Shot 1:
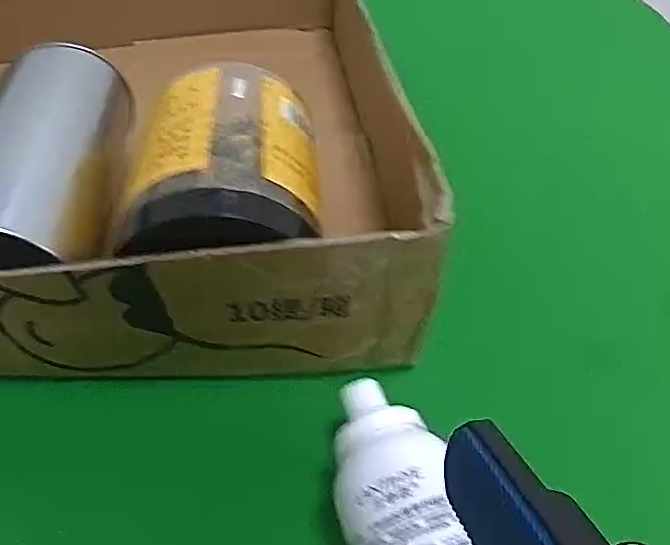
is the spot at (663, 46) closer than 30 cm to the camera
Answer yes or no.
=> No
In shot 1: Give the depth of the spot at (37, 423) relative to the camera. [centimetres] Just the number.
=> 24.8
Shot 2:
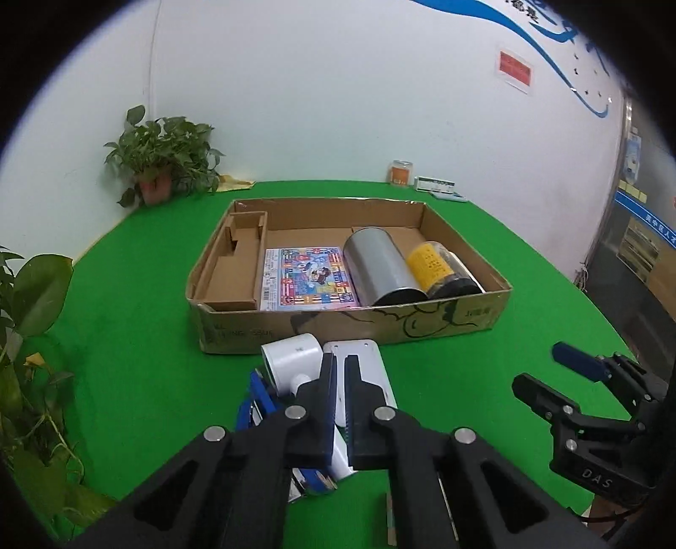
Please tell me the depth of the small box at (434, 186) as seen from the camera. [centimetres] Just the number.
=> 98.8
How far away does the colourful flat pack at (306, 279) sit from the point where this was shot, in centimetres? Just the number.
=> 37.2
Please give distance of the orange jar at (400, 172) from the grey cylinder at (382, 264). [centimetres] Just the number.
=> 80.7
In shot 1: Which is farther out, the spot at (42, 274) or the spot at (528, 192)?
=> spot at (528, 192)
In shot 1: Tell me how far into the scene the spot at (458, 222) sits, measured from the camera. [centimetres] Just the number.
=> 35.6
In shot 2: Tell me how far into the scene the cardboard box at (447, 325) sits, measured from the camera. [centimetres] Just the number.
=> 34.0
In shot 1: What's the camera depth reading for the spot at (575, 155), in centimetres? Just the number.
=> 41.4
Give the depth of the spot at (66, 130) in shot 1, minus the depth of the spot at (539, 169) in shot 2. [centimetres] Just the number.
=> -79.8
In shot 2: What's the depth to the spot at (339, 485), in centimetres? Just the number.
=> 19.4
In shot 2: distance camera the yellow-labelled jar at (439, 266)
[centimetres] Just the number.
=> 34.3
